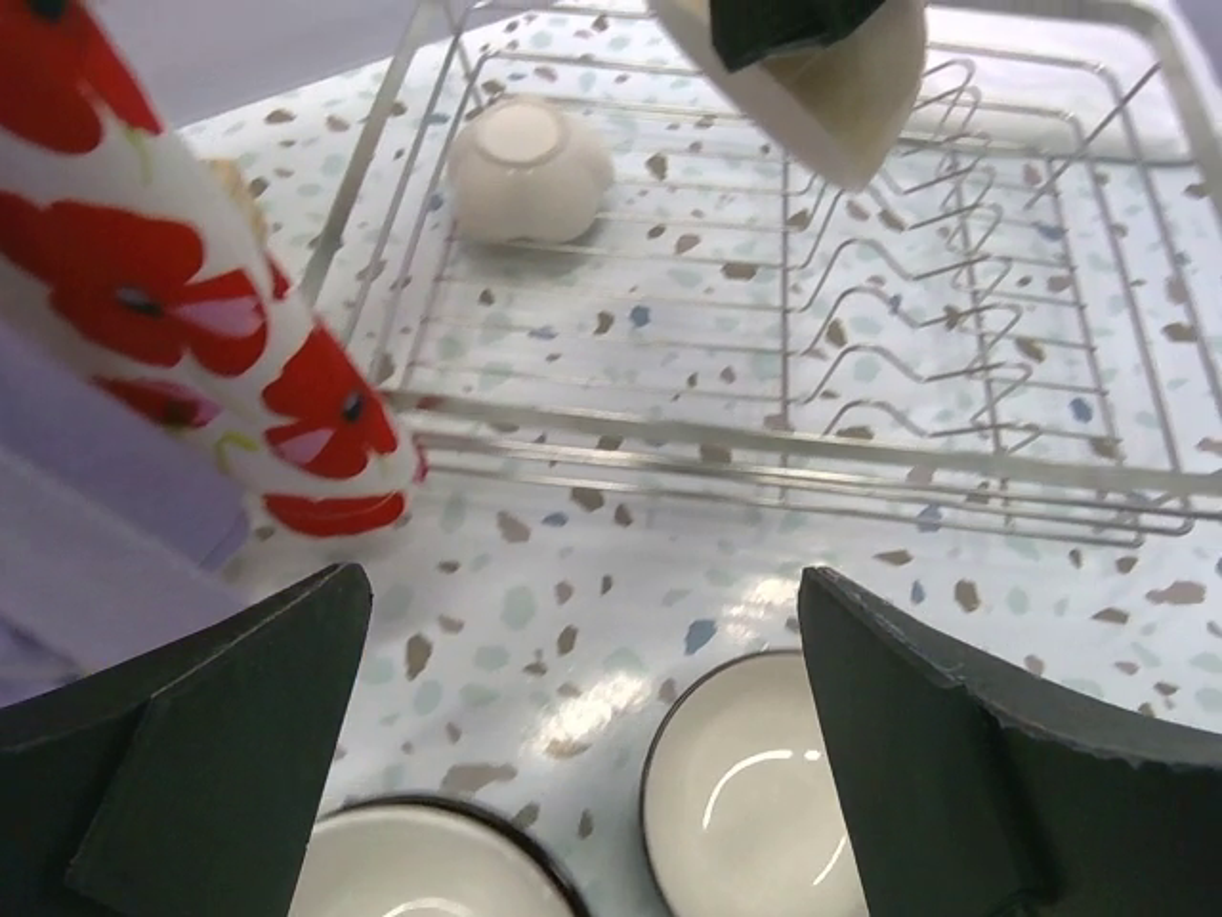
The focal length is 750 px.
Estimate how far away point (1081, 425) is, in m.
0.408
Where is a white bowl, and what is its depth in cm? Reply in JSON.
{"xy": [531, 172], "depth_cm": 40.1}
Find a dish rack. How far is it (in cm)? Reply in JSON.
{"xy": [969, 344], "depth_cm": 43.3}
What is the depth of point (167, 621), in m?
0.169
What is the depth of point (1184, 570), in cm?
36.9
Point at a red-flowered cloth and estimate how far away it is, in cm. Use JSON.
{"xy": [138, 276], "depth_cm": 16.9}
